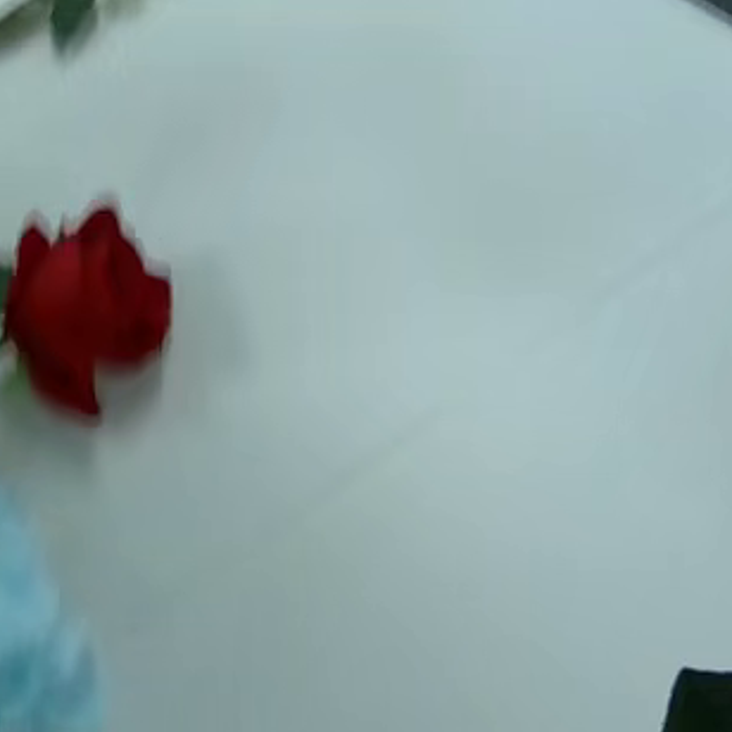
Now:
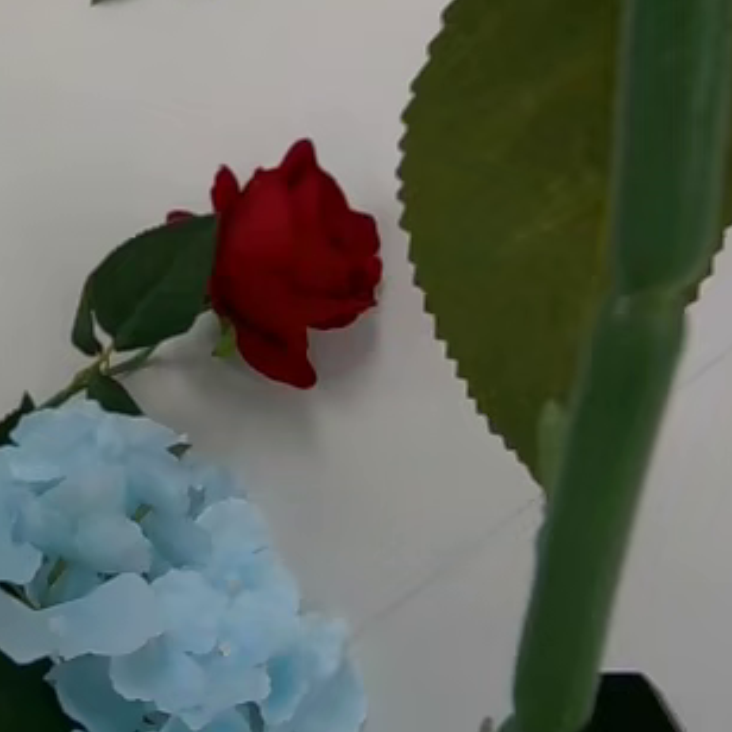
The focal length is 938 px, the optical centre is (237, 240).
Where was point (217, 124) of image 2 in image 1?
[51, 187]
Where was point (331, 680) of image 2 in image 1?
[70, 683]
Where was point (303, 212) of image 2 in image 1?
[92, 270]
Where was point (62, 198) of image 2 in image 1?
out of view
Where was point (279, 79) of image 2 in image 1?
[109, 150]
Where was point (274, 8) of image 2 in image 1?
[115, 86]
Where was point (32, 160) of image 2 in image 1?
out of view
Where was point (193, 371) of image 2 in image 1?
out of view
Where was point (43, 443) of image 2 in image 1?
out of view
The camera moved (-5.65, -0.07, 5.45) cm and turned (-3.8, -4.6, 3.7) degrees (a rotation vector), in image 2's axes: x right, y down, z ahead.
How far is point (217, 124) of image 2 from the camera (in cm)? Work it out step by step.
Same point in image 1: (51, 187)
Lens distortion: small
Without the rotation = (51, 187) rotated by (3.8, 4.6, -3.7) degrees = (122, 135)
Parallax in x = 122 − 217 = -95 px
Pixels from centre = 122 − 237 = -115 px
Depth = (focal length × move right − pixels from centre × move ahead) / parallax = (938 × (-5.65) − (-115) × 5.45) / (-95) = (-5299.7 − (-626.75)) / (-95) = -4672.95 / (-95) = 49.2 cm
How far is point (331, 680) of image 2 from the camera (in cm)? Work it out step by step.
Same point in image 1: (70, 683)
Lens distortion: small
Without the rotation = (70, 683) rotated by (3.8, 4.6, -3.7) degrees = (176, 612)
Parallax in x = 176 − 331 = -155 px
Pixels from centre = 176 − 237 = -61 px
Depth = (focal length × move right − pixels from centre × move ahead) / parallax = (938 × (-5.65) − (-61) × 5.45) / (-155) = (-5299.7 − (-332.45)) / (-155) = -4967.25 / (-155) = 32.0 cm
